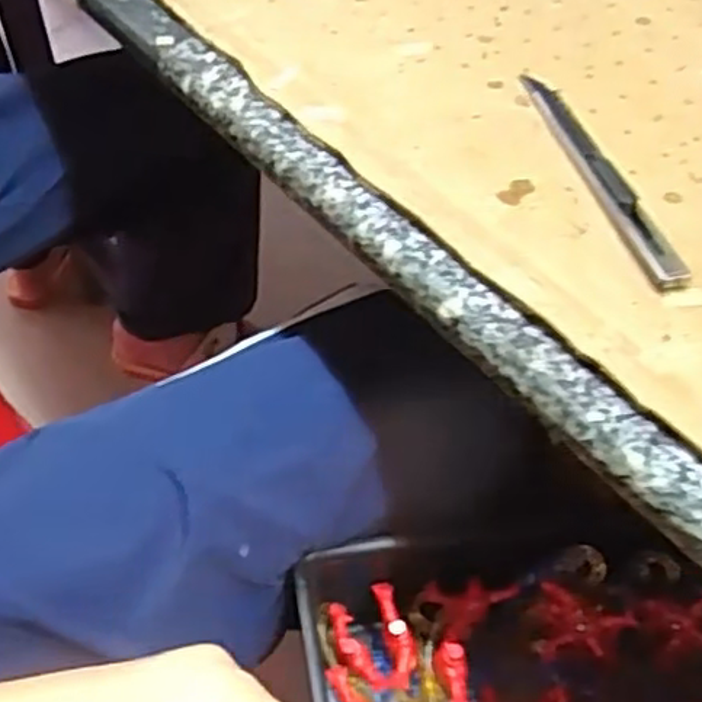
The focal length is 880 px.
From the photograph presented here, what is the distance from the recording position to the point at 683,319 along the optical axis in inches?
11.82

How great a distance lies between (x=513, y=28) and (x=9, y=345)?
3.670 ft

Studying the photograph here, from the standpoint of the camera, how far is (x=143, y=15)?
1.506 feet

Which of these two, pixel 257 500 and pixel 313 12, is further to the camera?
pixel 313 12

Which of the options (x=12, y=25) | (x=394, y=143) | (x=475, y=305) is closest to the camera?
(x=475, y=305)

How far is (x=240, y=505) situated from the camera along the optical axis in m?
0.386

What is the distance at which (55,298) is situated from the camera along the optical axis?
4.389 ft

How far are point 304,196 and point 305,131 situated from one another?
1.30 inches

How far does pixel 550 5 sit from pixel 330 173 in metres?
0.170

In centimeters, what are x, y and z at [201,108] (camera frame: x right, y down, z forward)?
(-7.1, -11.4, 41.0)

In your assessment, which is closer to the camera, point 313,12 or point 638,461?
point 638,461

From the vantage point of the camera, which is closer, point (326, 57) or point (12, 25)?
point (326, 57)

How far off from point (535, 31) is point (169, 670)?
34.5 centimetres

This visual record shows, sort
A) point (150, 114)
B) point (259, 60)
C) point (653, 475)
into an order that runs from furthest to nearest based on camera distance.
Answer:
point (150, 114)
point (259, 60)
point (653, 475)

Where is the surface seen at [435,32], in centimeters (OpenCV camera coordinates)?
(4.1, -15.6, 42.7)

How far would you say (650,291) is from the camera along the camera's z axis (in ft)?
1.009

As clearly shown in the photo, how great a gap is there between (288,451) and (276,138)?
0.139 m

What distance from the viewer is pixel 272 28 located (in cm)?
43.1

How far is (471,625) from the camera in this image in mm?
464

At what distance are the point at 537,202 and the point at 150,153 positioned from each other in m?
0.490

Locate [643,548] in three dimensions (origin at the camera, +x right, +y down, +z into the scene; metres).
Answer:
(0.153, 0.103, 0.465)

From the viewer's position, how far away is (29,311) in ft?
4.400

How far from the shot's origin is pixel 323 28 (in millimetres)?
433
